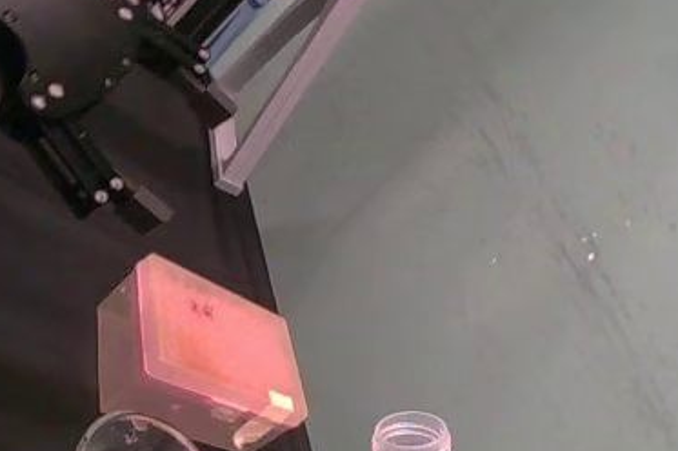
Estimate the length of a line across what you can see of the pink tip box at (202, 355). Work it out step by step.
Real size ~ 12.6 cm
Opposite edges: (99, 324), (300, 386)
Size in pixels = sqrt((300 - 99)**2 + (386 - 324)**2) = 210 px
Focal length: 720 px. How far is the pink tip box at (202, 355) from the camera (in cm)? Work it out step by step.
Distance = focal length * real size / size in pixels = 720 * 12.6 / 210 = 43.2 cm
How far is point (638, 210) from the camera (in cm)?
82.1
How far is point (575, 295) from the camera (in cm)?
83.1
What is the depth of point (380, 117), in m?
1.160
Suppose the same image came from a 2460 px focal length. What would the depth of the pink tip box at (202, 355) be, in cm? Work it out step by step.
Distance = focal length * real size / size in pixels = 2460 * 12.6 / 210 = 147.6 cm
